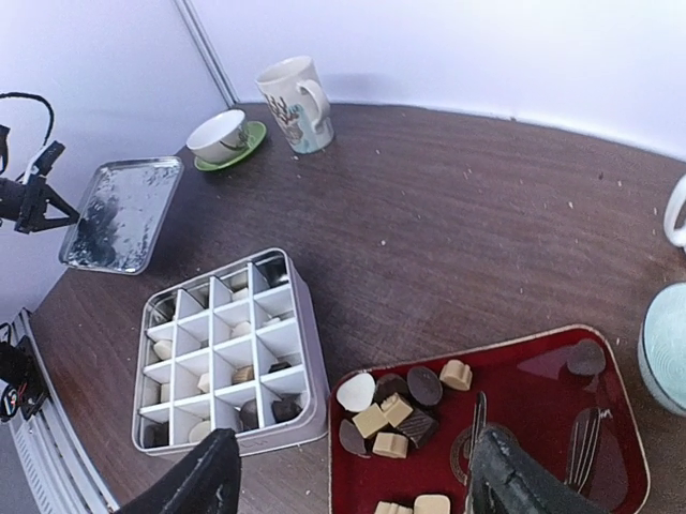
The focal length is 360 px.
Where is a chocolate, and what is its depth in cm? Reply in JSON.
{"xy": [424, 386], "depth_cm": 27.1}
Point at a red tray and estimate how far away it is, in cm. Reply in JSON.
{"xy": [537, 401], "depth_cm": 24.9}
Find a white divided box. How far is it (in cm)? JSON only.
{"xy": [243, 315], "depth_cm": 34.4}
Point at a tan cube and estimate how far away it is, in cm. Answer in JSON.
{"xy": [456, 374], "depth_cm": 26.3}
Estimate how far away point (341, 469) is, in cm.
25.1
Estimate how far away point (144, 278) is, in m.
0.490
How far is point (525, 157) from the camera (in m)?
0.431
